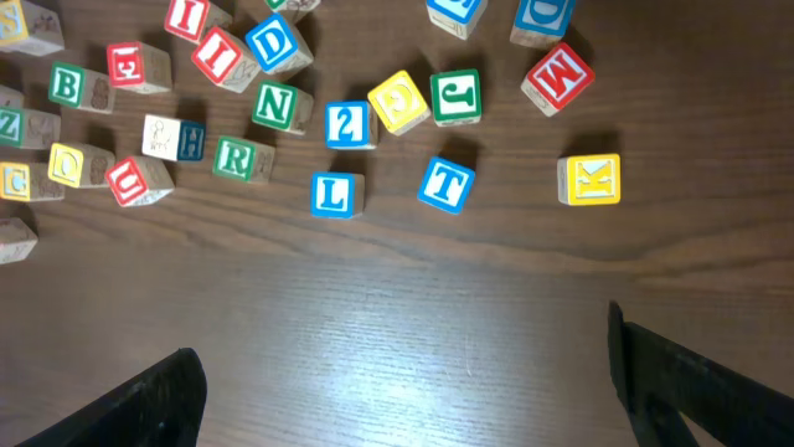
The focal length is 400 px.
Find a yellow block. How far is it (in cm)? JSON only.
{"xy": [395, 97], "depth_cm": 26.4}
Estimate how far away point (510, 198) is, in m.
0.288
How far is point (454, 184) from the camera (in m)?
0.264
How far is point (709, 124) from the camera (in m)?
0.261
